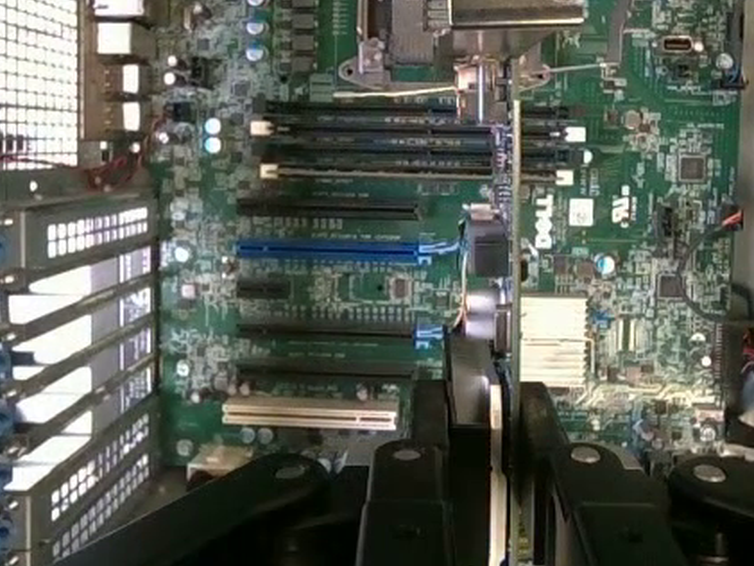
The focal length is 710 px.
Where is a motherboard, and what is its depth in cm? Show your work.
Position in the image: (326, 154)
Edges: (146, 146), (737, 139)
Span in pixels = sqrt((737 - 146)**2 + (146 - 139)**2) = 591 px
Actual span ~ 28.8 cm
Distance = focal length * actual span / span in pixels = 710 * 28.8 / 591 = 34.6 cm
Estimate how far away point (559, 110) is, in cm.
33.3
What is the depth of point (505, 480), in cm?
13.0
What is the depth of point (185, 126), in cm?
34.9
